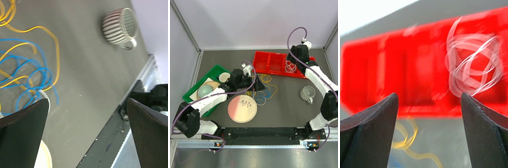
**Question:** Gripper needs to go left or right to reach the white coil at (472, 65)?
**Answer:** Right.

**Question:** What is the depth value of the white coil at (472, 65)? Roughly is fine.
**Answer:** 331 millimeters.

